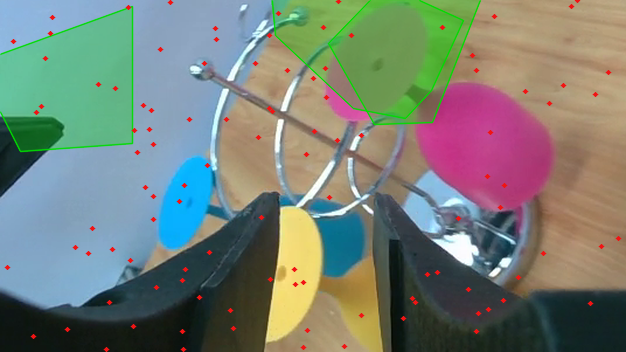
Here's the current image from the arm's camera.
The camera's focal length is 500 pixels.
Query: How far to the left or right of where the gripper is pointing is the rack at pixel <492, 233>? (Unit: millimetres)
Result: right 135 mm
